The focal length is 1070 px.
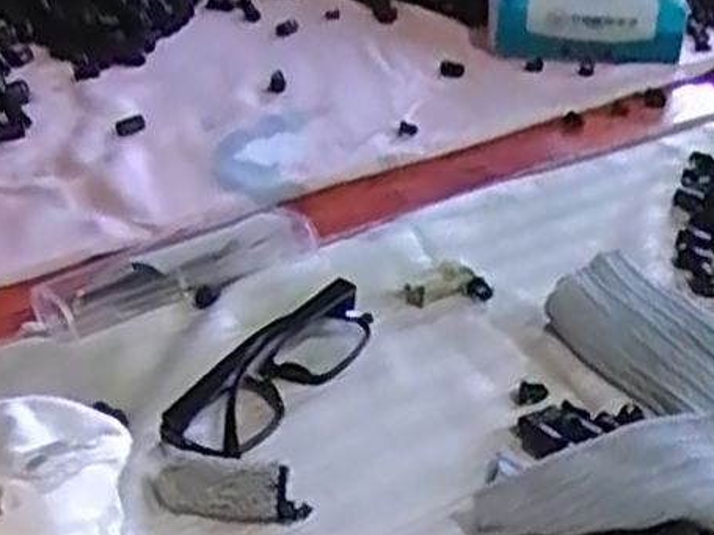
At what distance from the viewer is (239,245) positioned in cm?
61.7

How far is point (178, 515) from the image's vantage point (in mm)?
458

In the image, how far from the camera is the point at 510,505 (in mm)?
439

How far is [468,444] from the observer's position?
1.622 feet

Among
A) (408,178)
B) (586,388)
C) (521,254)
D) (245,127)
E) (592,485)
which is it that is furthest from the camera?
(245,127)

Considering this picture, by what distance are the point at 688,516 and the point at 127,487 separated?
231mm

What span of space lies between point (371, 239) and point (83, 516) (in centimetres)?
30.3

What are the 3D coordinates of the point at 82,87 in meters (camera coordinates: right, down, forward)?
(-0.259, -0.170, 1.007)

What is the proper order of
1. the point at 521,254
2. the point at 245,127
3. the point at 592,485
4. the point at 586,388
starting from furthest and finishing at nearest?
the point at 245,127 > the point at 521,254 > the point at 586,388 > the point at 592,485

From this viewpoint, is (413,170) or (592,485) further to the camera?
(413,170)

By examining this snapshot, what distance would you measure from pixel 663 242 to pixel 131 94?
1.917ft

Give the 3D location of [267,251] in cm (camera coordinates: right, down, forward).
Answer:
(-5.2, -0.9, 61.9)

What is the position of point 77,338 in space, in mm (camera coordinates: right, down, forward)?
(-144, 36, 551)

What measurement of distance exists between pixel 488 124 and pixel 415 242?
26.9cm

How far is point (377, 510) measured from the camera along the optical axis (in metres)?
0.466

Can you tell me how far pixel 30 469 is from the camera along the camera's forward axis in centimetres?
40.8

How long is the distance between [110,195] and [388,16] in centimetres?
33.0

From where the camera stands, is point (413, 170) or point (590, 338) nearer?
point (590, 338)

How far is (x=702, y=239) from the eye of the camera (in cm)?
63.9

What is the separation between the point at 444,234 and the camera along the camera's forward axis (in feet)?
2.174

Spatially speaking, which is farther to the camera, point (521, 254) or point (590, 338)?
point (521, 254)

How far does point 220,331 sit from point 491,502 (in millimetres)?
169

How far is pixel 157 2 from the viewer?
1.065m
